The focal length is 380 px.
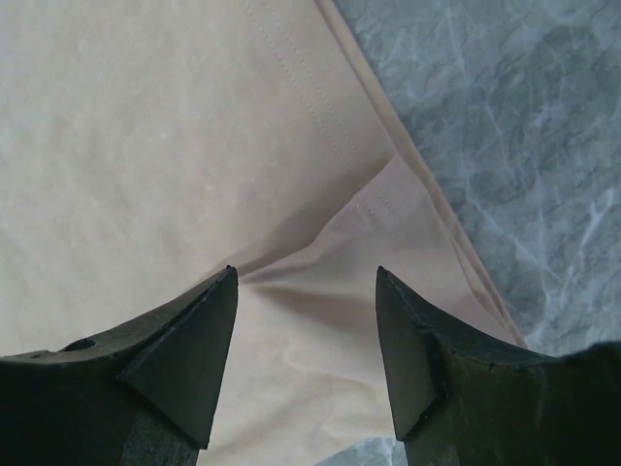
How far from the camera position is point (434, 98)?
15.3cm

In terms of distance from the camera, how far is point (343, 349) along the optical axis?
18.1cm

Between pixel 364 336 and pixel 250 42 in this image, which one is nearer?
pixel 250 42

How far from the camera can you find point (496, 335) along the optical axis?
0.181m

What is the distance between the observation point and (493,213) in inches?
6.56

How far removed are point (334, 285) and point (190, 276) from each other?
0.225 feet

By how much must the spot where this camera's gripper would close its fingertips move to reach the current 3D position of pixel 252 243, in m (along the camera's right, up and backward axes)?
(-0.025, 0.013, -0.026)

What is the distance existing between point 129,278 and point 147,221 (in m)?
0.032

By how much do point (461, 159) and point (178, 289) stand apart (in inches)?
5.63

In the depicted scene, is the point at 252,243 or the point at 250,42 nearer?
the point at 250,42

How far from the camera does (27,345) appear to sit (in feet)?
0.652

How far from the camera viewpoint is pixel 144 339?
0.264 feet

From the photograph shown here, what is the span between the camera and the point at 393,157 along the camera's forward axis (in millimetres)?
160

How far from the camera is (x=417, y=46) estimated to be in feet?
0.483

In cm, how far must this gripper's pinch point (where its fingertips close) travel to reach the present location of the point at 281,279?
2.8

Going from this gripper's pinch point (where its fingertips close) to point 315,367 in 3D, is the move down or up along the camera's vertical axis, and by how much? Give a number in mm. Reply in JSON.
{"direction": "down", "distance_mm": 49}

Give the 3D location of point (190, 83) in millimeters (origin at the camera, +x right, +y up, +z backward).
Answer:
(-52, 60, -155)

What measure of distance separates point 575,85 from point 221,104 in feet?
0.465

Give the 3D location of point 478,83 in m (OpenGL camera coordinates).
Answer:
(0.064, 0.058, -0.150)

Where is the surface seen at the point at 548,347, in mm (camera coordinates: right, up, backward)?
(114, -57, -186)

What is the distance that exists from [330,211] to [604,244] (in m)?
0.123

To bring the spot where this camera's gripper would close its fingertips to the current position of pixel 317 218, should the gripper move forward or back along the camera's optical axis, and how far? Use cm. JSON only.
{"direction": "forward", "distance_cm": 2.2}

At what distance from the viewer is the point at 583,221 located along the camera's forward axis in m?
0.166

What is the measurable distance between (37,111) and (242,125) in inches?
3.47

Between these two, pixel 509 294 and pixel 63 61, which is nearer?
pixel 63 61
